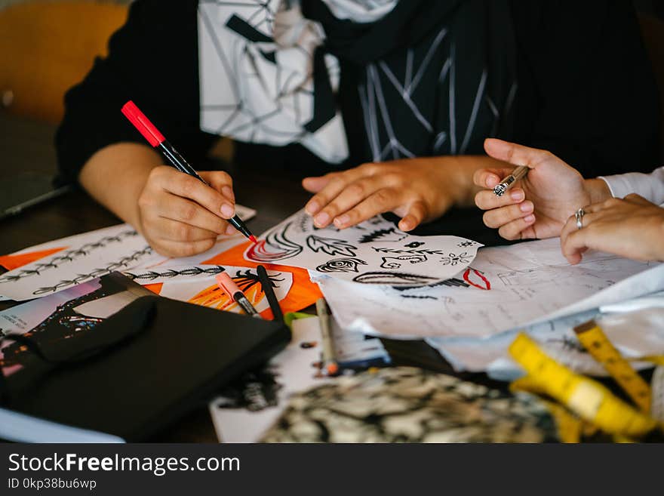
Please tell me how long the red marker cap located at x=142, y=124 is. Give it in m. 0.055
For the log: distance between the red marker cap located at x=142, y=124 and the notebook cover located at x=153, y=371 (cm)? 32.9
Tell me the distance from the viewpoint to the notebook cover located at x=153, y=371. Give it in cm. 74.8
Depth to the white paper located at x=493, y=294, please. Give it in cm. 86.2
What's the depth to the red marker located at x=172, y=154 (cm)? 97.6
